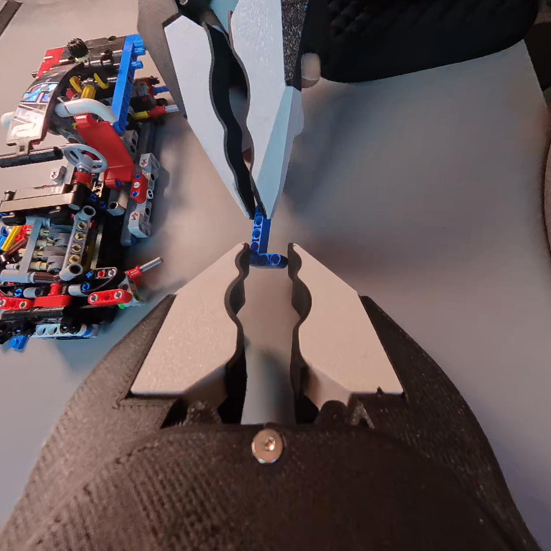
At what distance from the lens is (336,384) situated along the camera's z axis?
0.217ft

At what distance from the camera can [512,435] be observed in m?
0.132

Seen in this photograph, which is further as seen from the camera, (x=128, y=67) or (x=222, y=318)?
(x=128, y=67)

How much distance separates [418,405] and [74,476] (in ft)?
0.243

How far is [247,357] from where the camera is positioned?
15.9 cm

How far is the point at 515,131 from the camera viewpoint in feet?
0.610

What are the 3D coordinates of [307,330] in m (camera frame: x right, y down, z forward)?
(0.010, 0.017, 0.082)

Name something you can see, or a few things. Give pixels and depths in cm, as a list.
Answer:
- part-built model (76, 176): 15.5 cm
- L-shaped beam (263, 246): 14.8 cm

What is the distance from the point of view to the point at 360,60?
208 mm

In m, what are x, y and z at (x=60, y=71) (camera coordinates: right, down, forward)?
(-0.148, -0.140, 0.169)

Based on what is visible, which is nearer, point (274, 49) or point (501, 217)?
point (274, 49)

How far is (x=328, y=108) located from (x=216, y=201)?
12.4cm

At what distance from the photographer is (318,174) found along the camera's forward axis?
0.195 meters

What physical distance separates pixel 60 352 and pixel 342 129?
0.266m

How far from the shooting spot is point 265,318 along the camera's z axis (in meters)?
0.165

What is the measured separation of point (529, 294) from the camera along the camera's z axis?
5.97 inches

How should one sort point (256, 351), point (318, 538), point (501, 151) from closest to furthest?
point (318, 538) → point (256, 351) → point (501, 151)

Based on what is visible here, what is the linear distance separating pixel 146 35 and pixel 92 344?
18.6cm
